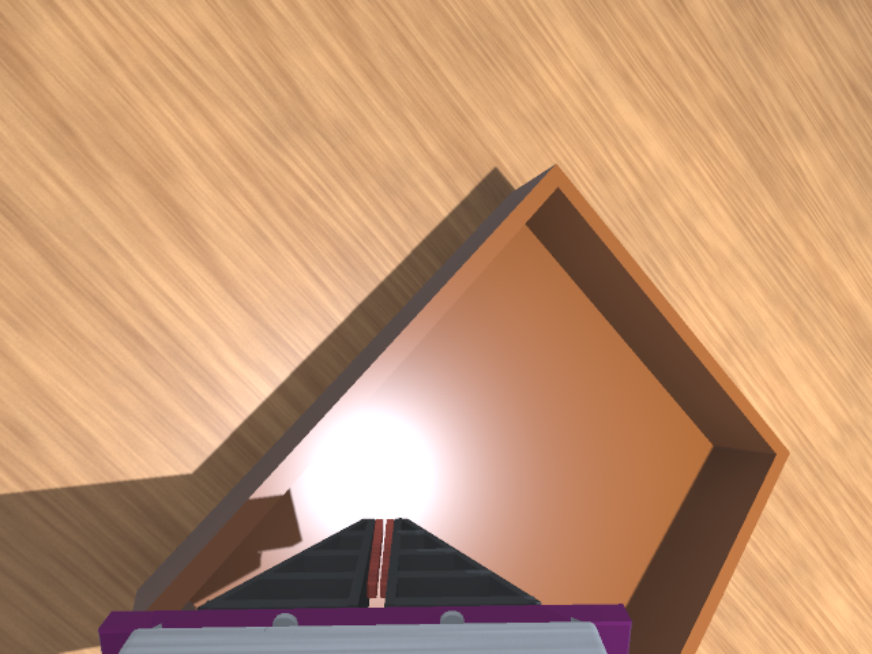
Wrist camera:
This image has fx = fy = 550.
the tray @ x=519, y=436 offset left or right of the fingertips = 5.9 cm right.
the surface at x=763, y=277 side relative to gripper (left/right) = Right.
horizontal and vertical fingertip correction for the surface at x=53, y=551 = 11.5 cm left, then 2.2 cm down.
TCP approach offset of the tray @ x=519, y=436 = 9.9 cm.
